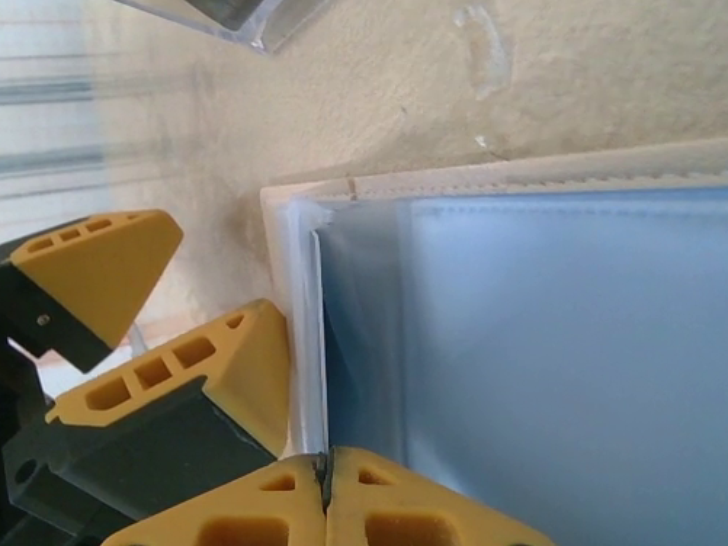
Of the surface at (44, 21) and the surface at (570, 302), the one nearer the lens is the surface at (570, 302).
The camera depth at the surface at (725, 386) is 62mm.
The surface at (326, 304) has a depth from the camera of 144mm.
The direct distance between the surface at (205, 154) and the surface at (87, 80) works out to 457mm.
The distance of the surface at (326, 304) from the surface at (44, 21) is about 574mm.
The estimated depth of the surface at (87, 80) from the camera is 586mm.
